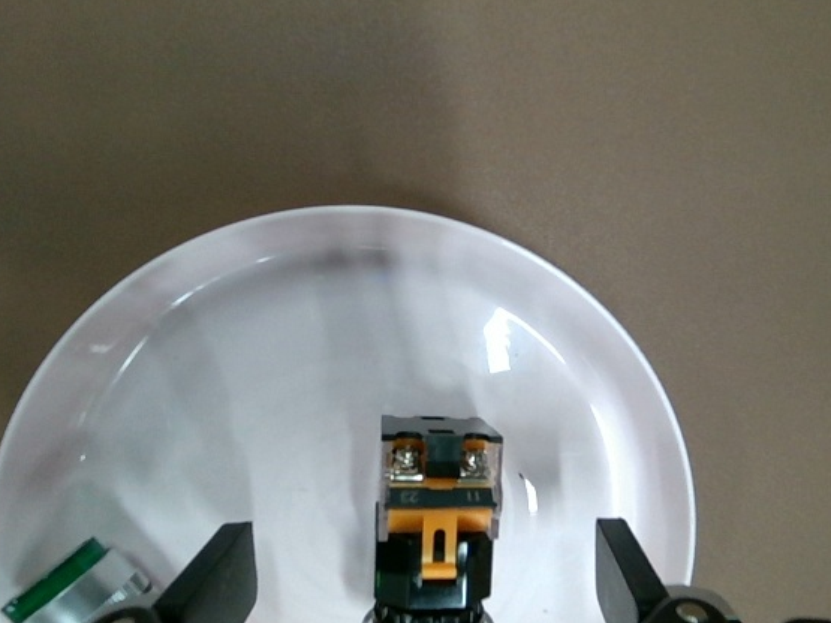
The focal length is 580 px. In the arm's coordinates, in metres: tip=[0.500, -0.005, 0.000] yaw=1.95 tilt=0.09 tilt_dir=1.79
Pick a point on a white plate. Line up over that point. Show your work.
White plate: at (217, 393)
Spot straight below the gripper: (424, 530)
Offset right in the picture ≈ -0.054 m
Offset up in the picture ≈ 0.042 m
Picture right, in the arm's axes = (cos(yaw), sin(yaw)) = (cos(1.95), sin(1.95)) = (-0.370, 0.929)
Picture up, in the arm's axes = (-sin(yaw), cos(yaw)) = (-0.929, -0.370)
Move = offset right × picture right + offset up × picture up = -0.054 × (-0.370, 0.929) + 0.042 × (-0.929, -0.370) = (-0.019, -0.066) m
New position = tip + move = (0.500, -0.005) + (-0.019, -0.066) = (0.481, -0.071) m
Length of the move = √((-0.019)² + (-0.066)²) = 0.069 m
Already lined up (within 0.02 m)? 0.069 ≥ 0.02, so no
